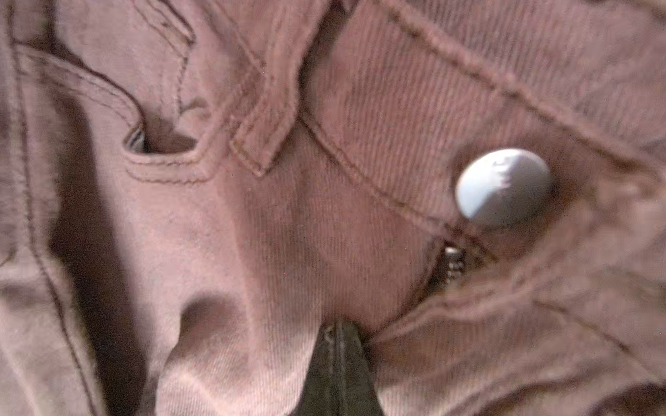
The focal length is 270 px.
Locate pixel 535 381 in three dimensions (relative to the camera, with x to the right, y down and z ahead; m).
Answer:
(0.062, 0.049, 0.086)

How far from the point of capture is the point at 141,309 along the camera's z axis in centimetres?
12.0

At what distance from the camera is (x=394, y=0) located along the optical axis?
0.218 feet

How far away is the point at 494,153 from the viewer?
69mm

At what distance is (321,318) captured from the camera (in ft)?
0.326

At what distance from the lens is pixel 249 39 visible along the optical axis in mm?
81

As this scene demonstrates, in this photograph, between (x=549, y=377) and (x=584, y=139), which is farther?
(x=549, y=377)

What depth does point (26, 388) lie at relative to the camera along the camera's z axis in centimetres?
10.1

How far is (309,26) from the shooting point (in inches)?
2.91

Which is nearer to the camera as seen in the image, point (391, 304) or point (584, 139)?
point (584, 139)

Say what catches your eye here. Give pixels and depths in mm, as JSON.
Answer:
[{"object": "zip", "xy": [453, 262], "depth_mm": 84}, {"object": "button", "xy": [503, 188], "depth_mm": 71}]

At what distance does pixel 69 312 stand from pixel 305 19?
12.9 centimetres

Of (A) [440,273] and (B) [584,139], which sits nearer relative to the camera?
(B) [584,139]

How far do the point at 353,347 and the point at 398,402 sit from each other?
0.027m

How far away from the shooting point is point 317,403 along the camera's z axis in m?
0.070

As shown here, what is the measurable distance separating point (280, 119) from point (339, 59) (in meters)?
0.024

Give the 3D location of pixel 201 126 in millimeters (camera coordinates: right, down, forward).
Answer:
(-47, -27, 94)

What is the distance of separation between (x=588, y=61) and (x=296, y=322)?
0.348ft
